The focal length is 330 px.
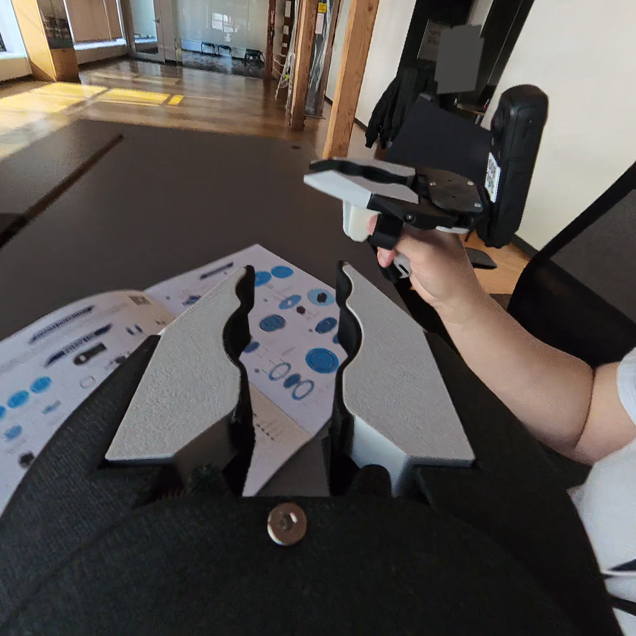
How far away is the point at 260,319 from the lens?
1.368 ft

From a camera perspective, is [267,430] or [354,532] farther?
[267,430]

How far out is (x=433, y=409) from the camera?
0.07 metres

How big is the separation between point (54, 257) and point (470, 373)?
0.55 meters

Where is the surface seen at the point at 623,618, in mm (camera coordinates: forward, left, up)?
(253, -206, -204)

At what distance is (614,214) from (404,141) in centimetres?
53.8

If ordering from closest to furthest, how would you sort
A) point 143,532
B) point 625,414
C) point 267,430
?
point 143,532 → point 267,430 → point 625,414

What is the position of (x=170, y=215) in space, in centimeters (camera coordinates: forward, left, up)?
(57.7, 27.8, 19.2)

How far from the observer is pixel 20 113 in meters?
3.24

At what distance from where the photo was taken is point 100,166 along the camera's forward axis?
2.258 feet

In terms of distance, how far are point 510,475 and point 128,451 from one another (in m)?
0.07

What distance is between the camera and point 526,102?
0.23m

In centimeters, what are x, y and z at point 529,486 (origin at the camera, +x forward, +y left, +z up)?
(6.3, -3.7, -3.0)

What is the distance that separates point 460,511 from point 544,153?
128.36 inches

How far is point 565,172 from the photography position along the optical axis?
236.0cm

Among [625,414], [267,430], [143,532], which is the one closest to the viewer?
[143,532]

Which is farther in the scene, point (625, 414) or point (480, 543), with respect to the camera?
point (625, 414)

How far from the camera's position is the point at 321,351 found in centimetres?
39.6

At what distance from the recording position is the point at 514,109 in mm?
228

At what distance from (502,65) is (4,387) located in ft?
18.90

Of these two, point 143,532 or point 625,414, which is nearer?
point 143,532

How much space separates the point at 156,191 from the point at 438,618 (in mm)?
756

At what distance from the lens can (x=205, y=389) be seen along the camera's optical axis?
0.252 ft
